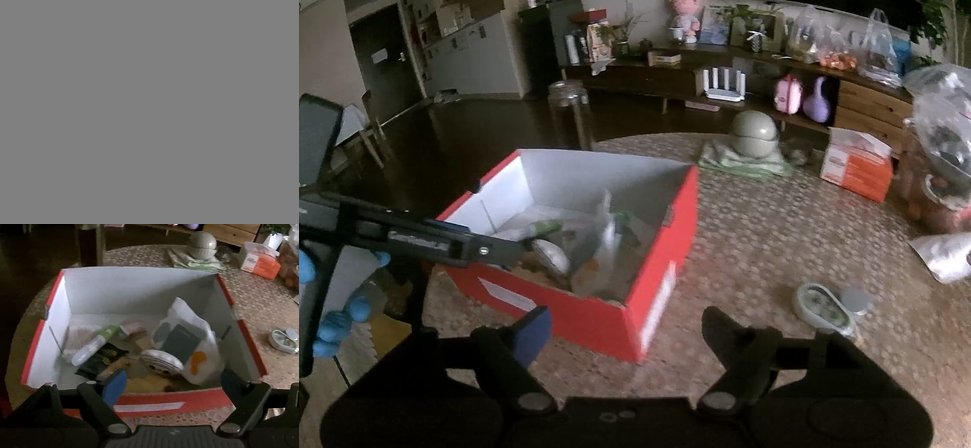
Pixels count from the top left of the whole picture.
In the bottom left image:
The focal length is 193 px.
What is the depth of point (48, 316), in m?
0.220
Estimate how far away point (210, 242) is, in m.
0.521
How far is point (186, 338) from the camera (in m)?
0.263
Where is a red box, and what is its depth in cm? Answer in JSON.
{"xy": [148, 402], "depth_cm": 19.3}
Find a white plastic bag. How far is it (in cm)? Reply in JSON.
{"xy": [194, 340], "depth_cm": 25.9}
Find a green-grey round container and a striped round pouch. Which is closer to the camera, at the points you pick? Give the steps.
Green-grey round container: pixel (202, 245), depth ≈ 51.6 cm
Striped round pouch: pixel (162, 363), depth ≈ 22.9 cm
Compare the depths: 22.9 < 51.6
Closer: striped round pouch
